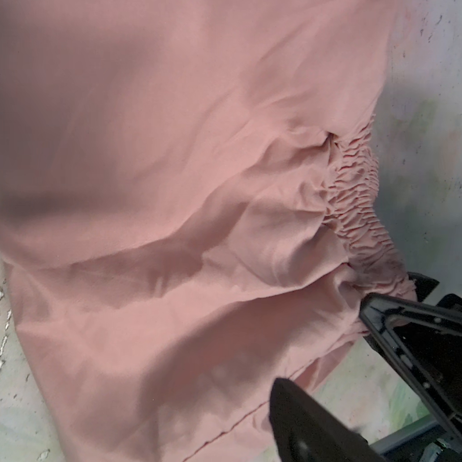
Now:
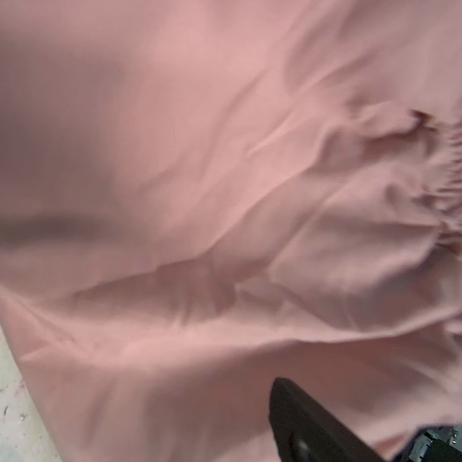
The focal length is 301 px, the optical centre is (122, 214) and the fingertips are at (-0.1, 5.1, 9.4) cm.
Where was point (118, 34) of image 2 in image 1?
[133, 41]
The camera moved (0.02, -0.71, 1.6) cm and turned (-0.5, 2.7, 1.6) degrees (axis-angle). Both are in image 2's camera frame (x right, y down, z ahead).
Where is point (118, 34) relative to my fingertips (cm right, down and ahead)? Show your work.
Same point in image 1: (133, 41)
Lens distortion: small
Corrected for the turn = (133, 41) rotated by (0.5, -2.7, -1.6) degrees = (114, 37)
Shift in x = 114 - 118 = -4 px, too small to triangulate
Depth by eye ~ 10.6 cm
Right of the camera ~ -0.1 cm
Down from the camera ~ -5.9 cm
From the fingertips = (right, down, depth) - fingertips = (-0.1, -5.9, 10.6) - (-0.1, 5.1, 9.4) = (0.0, -11.0, 1.2) cm
If I closed now, would that point be between the fingertips? no
